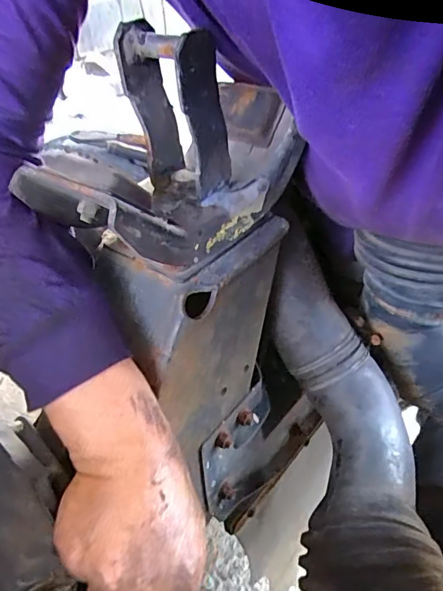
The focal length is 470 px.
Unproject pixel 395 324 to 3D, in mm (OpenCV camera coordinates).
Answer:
(176, 29, 471)

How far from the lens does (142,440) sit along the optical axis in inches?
11.61

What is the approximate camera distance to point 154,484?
0.936ft

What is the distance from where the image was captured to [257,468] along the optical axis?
53.1cm

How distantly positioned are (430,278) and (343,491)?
0.197m

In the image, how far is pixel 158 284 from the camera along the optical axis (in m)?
0.336

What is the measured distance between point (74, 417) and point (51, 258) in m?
0.103

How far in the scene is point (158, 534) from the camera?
274mm

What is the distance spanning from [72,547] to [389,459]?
277 mm

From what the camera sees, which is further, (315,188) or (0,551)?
(315,188)

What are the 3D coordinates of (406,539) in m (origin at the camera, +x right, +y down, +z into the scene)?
(0.145, 0.191, 0.364)

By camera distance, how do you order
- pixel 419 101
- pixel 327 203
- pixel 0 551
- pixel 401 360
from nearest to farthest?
pixel 419 101
pixel 0 551
pixel 327 203
pixel 401 360

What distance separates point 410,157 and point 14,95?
0.236 m

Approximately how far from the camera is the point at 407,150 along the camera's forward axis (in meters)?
0.266

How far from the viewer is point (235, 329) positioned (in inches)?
14.87

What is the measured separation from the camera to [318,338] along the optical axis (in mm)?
440

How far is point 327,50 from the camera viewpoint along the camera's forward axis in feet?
0.721

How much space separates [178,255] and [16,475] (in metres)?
0.193

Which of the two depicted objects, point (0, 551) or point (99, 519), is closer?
point (99, 519)

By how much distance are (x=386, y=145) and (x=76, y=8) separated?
19.8 centimetres

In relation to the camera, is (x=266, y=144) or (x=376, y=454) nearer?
(x=266, y=144)

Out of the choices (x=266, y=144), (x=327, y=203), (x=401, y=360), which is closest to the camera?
(x=266, y=144)

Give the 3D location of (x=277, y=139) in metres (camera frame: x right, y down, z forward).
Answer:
(0.043, -0.122, 0.365)
